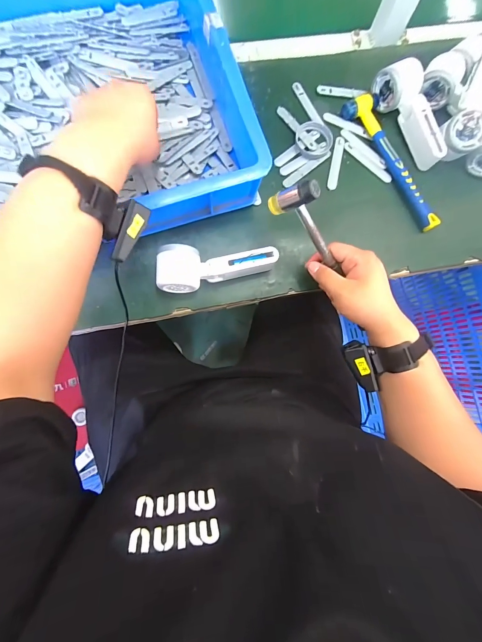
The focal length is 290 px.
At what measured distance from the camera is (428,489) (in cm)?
26.3

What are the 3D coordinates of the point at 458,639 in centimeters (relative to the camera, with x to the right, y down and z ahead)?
(12.4, 18.1, 16.5)

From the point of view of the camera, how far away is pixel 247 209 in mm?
458

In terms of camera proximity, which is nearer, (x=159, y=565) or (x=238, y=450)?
(x=159, y=565)

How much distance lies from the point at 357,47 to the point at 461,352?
898 mm

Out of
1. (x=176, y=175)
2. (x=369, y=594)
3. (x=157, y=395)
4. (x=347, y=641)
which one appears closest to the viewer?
(x=347, y=641)

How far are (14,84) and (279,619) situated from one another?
67.6cm

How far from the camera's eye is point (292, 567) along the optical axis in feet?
0.65

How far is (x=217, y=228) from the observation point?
1.476ft

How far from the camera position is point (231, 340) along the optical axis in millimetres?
1135

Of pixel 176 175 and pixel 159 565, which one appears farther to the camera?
pixel 176 175

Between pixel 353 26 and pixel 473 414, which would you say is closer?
pixel 353 26

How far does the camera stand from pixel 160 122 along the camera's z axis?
44.1 cm

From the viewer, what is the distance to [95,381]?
0.53m

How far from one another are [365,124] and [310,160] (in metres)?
0.11

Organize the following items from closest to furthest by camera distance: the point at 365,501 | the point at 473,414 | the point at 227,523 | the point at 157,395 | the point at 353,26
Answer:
1. the point at 227,523
2. the point at 365,501
3. the point at 157,395
4. the point at 353,26
5. the point at 473,414

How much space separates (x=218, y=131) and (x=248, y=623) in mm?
552

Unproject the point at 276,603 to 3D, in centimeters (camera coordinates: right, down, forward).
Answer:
(2.2, 17.1, 17.6)

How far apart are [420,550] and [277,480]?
118mm

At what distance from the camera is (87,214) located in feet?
0.89

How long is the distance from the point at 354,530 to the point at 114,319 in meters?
0.38

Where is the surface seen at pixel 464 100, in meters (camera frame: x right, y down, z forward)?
(0.344, -0.341, 0.446)

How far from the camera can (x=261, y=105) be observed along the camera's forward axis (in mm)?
480
